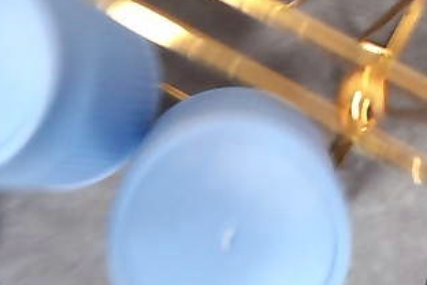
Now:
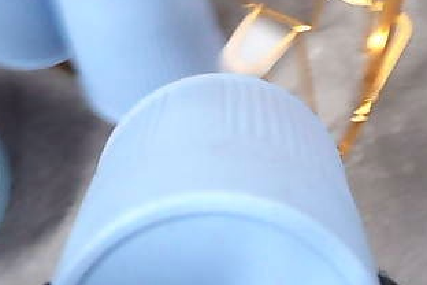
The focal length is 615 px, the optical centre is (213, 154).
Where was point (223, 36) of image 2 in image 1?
hidden
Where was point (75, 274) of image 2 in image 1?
moved
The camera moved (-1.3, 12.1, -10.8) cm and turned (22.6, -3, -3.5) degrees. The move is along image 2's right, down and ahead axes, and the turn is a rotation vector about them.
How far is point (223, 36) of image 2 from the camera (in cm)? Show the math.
In image 1: hidden, so can't triangulate
Depth ≈ 38.7 cm
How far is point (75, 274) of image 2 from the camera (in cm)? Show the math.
In image 1: it moved, so can't triangulate
Depth ≈ 9.1 cm
